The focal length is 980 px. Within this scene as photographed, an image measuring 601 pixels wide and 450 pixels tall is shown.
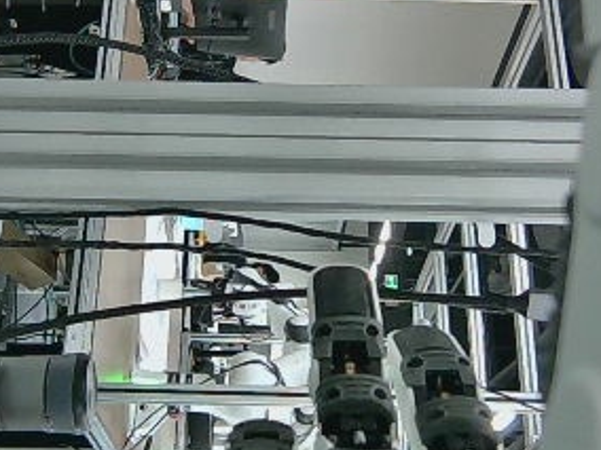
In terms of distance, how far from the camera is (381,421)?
20.8 cm

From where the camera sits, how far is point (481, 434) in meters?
0.21

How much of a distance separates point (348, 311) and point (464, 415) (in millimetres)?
38

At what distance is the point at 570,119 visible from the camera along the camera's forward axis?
46.2 centimetres

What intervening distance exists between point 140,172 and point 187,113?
0.116 ft

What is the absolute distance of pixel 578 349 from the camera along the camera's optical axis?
7.7cm

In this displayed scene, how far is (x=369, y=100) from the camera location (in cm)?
45.8

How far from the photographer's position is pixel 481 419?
21.6 centimetres

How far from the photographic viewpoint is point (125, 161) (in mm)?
448

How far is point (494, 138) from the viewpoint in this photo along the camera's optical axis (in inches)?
17.89

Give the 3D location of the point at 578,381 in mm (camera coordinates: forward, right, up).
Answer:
(76, 21, -12)

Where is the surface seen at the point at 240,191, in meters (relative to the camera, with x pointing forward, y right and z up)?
(0.448, -0.028, 0.015)

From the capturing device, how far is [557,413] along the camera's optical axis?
78 mm

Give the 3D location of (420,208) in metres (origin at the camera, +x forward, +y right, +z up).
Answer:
(0.456, 0.055, 0.008)
